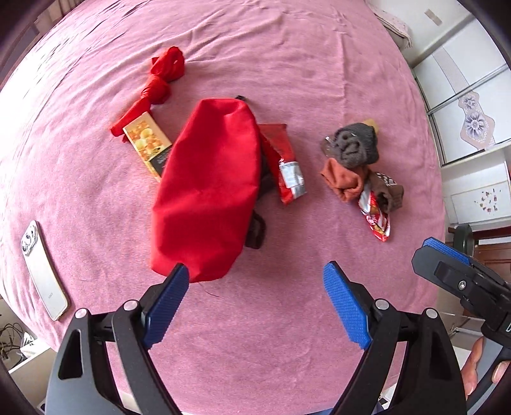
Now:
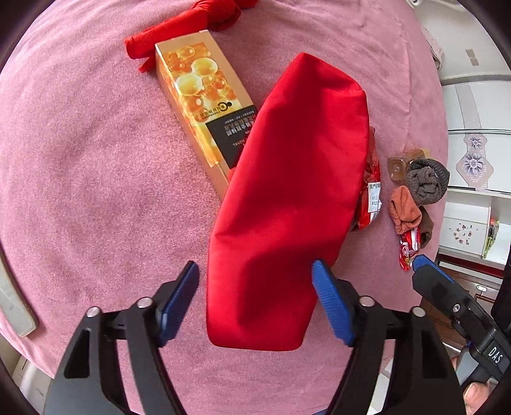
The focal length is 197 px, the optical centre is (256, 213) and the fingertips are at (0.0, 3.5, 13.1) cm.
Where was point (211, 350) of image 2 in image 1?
[185, 314]
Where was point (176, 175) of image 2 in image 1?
[148, 192]
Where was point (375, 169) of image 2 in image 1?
[281, 152]
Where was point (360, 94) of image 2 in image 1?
[242, 107]
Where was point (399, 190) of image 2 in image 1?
[327, 163]
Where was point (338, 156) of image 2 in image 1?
[235, 153]
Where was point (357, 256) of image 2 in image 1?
[299, 230]
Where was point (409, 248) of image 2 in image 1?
[374, 216]
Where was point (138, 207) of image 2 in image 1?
[131, 213]
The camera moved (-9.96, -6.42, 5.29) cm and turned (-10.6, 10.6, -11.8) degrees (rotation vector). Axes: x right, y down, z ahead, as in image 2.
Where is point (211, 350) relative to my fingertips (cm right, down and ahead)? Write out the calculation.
Match in image 1: (185, 314)
Lens distortion: too large to triangulate
Depth by eye ≈ 14.3 cm
Right of the camera ≈ -4.0 cm
Down from the camera ≈ 12.3 cm
Offset = (right, down, depth) − fingertips = (-4.0, 12.3, 14.3) − (0.0, 3.5, 13.1) = (-4.0, 8.8, 1.2) cm
Would the fingertips close on that exact spot? no
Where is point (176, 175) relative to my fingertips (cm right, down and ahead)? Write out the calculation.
Match in image 1: (148, 192)
Lens distortion: too large to triangulate
Depth by eye ≈ 11.8 cm
Right of the camera ≈ -5.1 cm
Down from the camera ≈ -2.4 cm
Offset = (right, down, depth) − fingertips = (-5.1, -2.4, 11.8) − (0.0, 3.5, 13.1) = (-5.1, -5.9, -1.3) cm
Would the fingertips close on that exact spot? no
